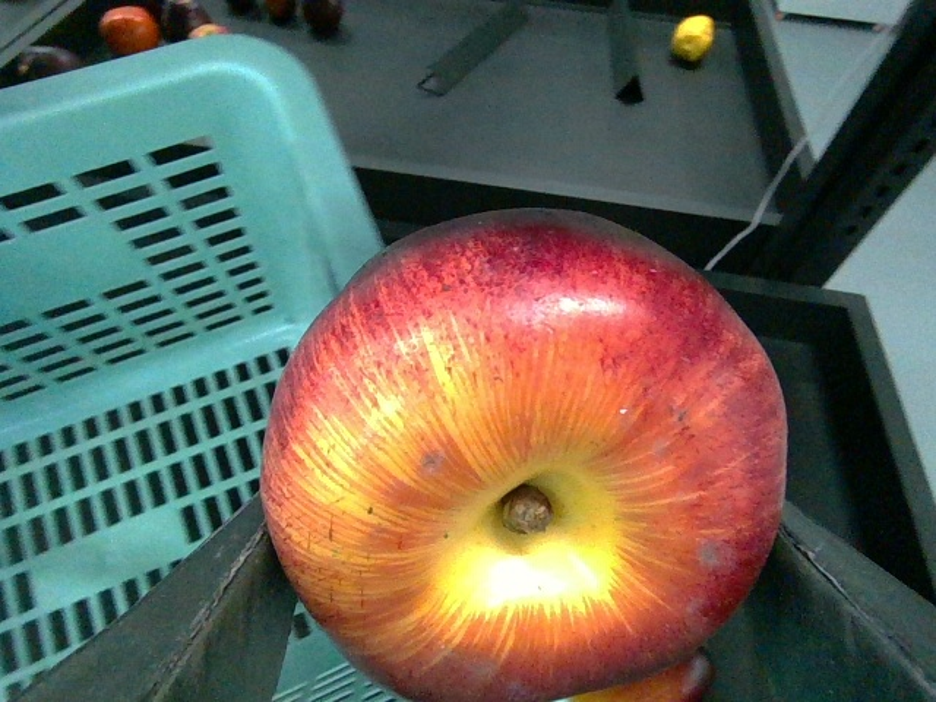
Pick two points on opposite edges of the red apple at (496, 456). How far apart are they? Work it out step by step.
True size ≈ 6.5 cm
Edge pixels: (263, 456), (784, 456)
Size in pixels = 784 - 263 = 521 px
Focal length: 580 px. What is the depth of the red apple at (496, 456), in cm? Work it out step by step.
Distance = focal length * true size / size in pixels = 580 * 6.5 / 521 = 7.2 cm
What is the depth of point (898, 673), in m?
0.063
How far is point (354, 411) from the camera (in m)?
0.065
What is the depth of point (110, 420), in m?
0.370
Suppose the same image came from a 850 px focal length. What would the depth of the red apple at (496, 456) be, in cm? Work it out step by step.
Distance = focal length * true size / size in pixels = 850 * 6.5 / 521 = 10.6 cm
